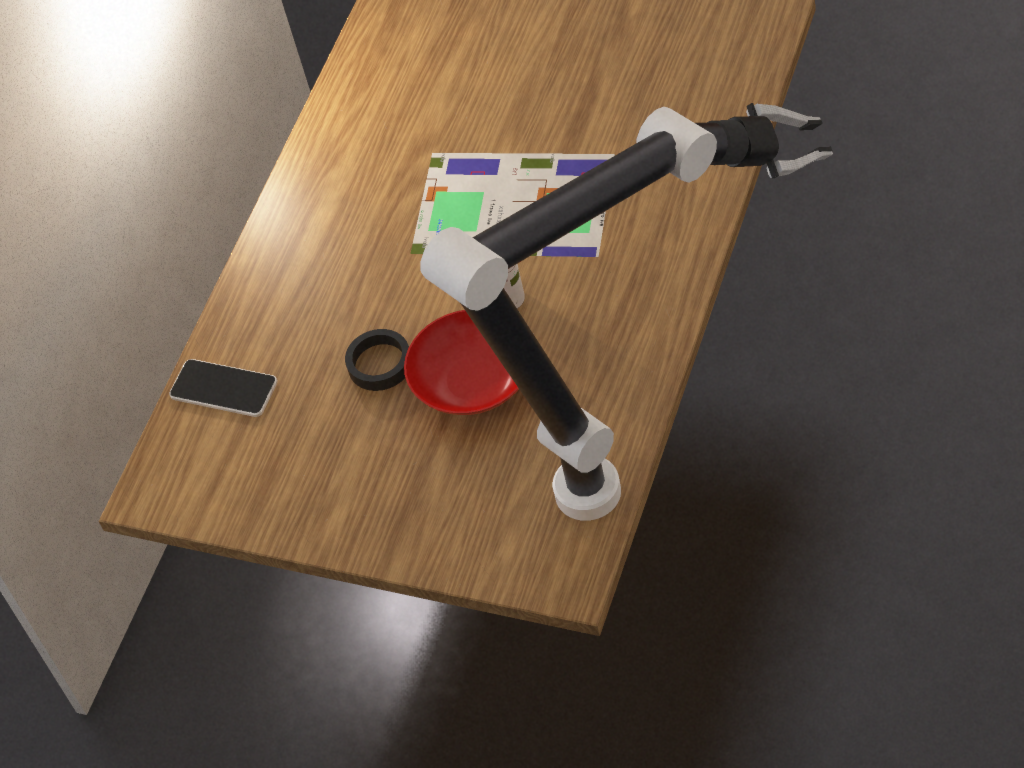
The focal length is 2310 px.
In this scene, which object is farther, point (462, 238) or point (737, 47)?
point (737, 47)

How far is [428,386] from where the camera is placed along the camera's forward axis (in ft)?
11.212

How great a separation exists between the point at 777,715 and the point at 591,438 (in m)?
0.889

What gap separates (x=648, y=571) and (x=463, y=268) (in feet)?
4.571

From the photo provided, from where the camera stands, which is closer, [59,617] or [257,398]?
[257,398]

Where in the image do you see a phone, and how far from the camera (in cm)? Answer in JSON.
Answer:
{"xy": [223, 387], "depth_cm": 348.3}

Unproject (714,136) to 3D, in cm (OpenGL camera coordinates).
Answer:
(26.4, 32.2, -300.8)

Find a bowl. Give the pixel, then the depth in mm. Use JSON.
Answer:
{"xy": [456, 368], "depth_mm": 3443}

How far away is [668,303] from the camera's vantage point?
3.460 m

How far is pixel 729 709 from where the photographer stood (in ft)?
12.517

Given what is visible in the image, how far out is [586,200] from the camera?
2.867m

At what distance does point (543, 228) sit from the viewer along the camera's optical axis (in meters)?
2.813

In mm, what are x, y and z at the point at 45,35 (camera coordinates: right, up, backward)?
(-704, 526, -3483)

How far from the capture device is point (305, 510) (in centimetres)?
333.5

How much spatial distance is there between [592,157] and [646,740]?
96.2 cm

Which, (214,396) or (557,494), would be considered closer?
(557,494)

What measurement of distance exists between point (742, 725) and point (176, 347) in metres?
1.192

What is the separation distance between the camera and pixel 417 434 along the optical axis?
3386 mm

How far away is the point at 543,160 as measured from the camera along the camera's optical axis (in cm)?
366.9
